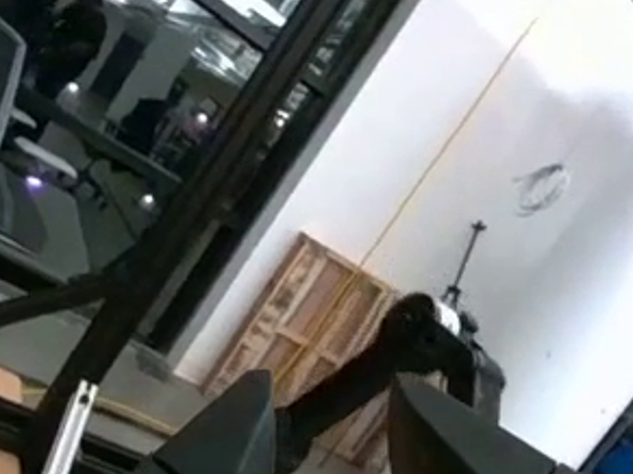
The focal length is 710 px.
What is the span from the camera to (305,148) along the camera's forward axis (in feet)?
11.654

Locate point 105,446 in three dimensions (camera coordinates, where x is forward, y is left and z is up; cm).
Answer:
(81.5, 25.4, -25.3)

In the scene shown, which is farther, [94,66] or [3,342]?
[94,66]

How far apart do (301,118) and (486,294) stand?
4.131ft

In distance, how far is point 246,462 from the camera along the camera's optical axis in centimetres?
7.2

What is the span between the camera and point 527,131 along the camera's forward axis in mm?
3426

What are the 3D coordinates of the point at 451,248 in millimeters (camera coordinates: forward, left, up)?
(3489, -647, -64)

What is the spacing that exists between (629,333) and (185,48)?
2.481m

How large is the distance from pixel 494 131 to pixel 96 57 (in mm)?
1945

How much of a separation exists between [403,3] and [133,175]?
5.161ft

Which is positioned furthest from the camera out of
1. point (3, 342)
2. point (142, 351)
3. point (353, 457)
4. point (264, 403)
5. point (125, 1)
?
point (353, 457)

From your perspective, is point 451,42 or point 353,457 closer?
point 451,42

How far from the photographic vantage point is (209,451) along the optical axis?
0.074 m

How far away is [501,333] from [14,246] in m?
2.687

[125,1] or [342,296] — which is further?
[342,296]

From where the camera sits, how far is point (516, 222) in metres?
3.451

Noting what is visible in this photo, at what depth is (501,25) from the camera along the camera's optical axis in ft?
11.085

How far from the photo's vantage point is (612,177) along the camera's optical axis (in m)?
3.356

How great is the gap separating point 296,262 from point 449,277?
0.758m

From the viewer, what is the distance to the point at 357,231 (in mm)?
3500

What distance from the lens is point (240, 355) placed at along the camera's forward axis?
3.665 meters

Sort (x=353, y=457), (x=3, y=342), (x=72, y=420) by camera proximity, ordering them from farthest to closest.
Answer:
1. (x=353, y=457)
2. (x=3, y=342)
3. (x=72, y=420)

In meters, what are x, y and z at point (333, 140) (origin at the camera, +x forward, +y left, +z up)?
(3.420, -0.074, 0.457)
